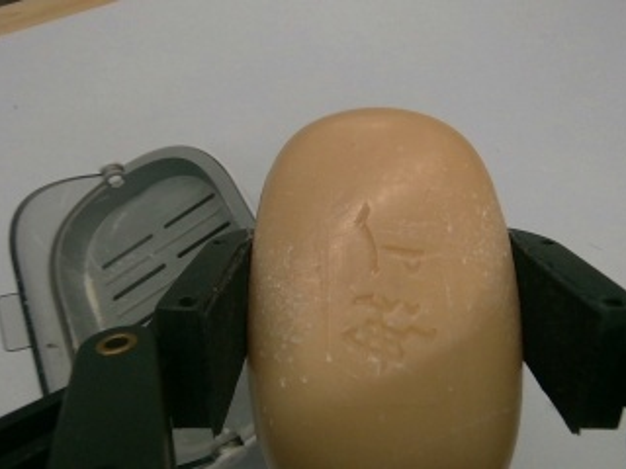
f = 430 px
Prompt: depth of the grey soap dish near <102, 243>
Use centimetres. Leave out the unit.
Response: 18.7

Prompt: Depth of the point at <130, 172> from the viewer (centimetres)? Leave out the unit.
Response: 18.4

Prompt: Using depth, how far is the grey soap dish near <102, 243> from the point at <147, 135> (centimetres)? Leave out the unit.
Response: 9.4

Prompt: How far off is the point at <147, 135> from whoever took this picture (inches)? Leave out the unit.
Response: 10.1

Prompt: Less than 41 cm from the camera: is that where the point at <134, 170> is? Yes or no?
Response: yes

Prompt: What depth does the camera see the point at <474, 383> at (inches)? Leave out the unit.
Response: 2.8

